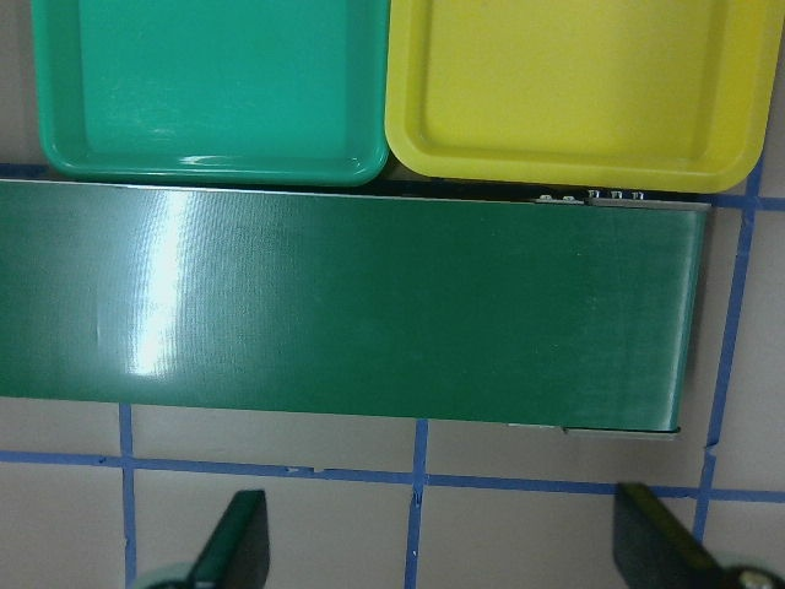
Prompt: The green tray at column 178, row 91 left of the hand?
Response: Yes.

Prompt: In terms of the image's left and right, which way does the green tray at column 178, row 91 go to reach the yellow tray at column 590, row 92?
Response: Right.

